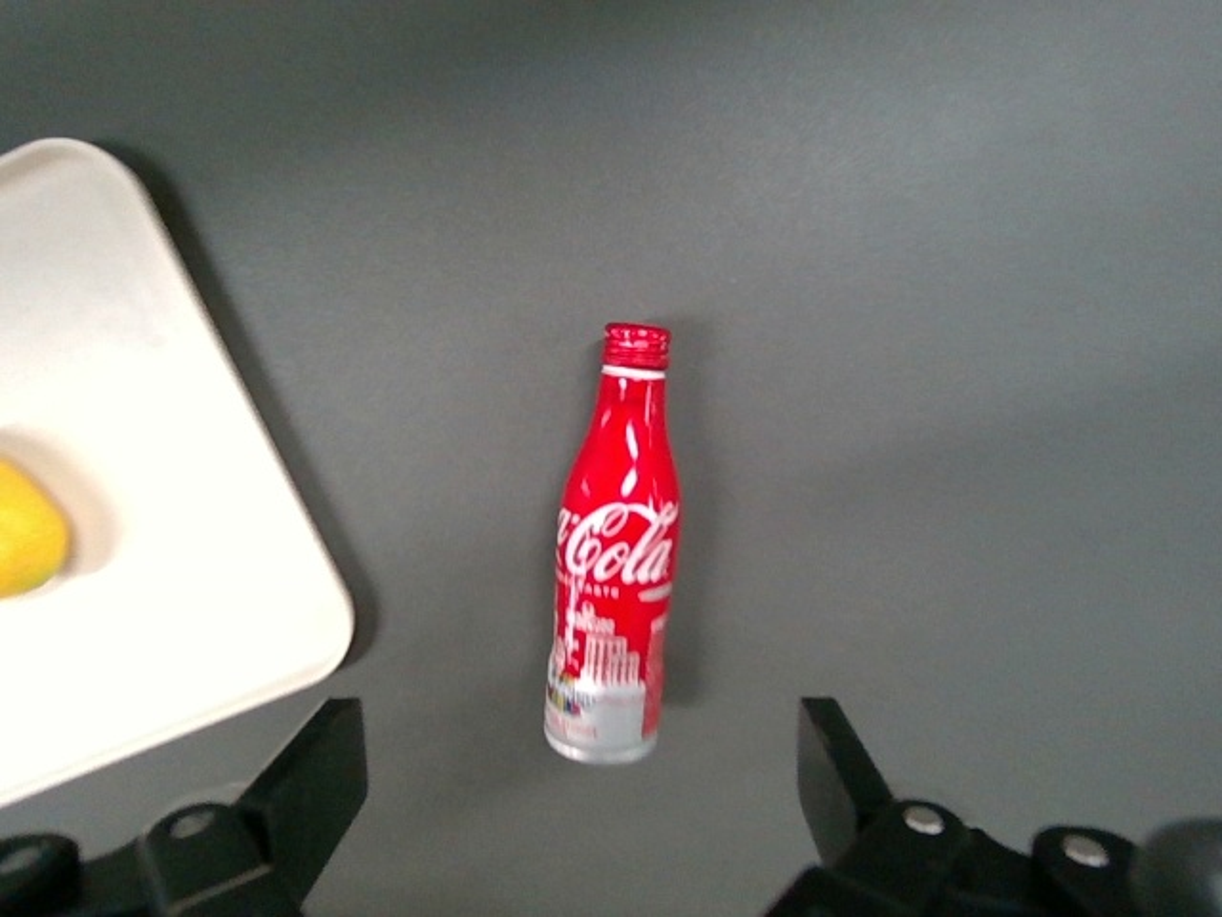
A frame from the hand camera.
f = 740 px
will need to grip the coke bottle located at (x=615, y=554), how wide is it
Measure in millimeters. ~51mm
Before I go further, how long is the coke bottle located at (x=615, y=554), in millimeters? ~187mm
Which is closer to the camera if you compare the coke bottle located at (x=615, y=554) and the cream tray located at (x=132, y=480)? The coke bottle
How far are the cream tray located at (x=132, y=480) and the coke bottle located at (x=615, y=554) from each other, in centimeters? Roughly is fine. ~24cm
